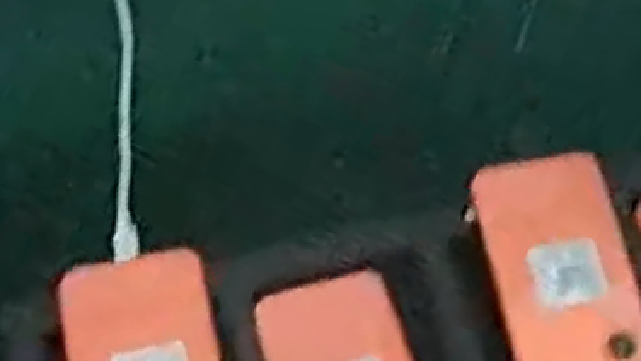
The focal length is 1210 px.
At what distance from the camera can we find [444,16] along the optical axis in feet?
2.435

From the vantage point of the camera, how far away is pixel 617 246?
27.73 inches

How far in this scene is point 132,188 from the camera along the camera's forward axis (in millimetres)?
682

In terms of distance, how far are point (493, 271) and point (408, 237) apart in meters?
0.052

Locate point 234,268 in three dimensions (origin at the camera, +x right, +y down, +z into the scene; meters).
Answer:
(-0.049, 0.050, 0.684)

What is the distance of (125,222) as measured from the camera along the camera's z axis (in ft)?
2.226

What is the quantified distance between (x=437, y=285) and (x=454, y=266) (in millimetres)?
15

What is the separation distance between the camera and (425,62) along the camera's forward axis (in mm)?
726

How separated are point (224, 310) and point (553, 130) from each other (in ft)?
0.737

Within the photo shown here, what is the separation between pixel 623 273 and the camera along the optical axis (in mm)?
700

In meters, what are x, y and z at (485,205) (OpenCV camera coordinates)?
(0.095, 0.014, 0.707)

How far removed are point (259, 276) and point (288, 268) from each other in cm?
1.8

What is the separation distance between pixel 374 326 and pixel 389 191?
0.262 ft

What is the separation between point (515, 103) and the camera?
0.721m

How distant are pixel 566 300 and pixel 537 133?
101 mm

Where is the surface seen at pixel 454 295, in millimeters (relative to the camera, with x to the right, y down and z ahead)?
(76, 65, 694)

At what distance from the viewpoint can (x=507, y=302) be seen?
2.267ft

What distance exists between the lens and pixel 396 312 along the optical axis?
689 millimetres
